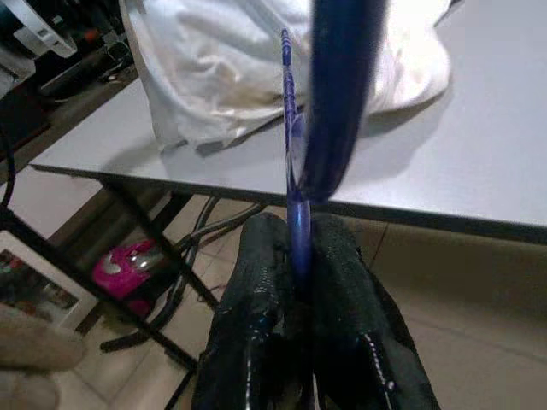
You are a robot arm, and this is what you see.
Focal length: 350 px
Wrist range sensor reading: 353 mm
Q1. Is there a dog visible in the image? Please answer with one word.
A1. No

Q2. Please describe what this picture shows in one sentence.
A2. A black gripper holds a thin blue-purple object in front of a pale table with white fabric on it, while a pink and black appliance with a hose rests on the tiled floor below.

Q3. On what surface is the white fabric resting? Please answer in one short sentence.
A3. The white fabric is resting on a pale tabletop with a dark edge.

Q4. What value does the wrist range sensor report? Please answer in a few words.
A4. 353 mm

Q5. Does the point at [197, 172] appear closer to the camera than the point located at [297, 231] in this picture? Reply YES or NO.
A5. NO

Q6. Estimate depth: the point at [342, 291].
A6. 2.5in

